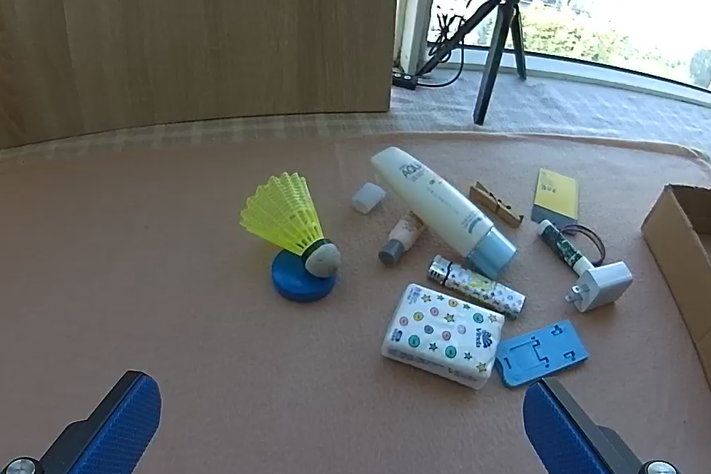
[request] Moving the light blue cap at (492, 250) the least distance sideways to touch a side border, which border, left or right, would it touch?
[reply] right
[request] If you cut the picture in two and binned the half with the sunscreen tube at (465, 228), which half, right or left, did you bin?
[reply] right
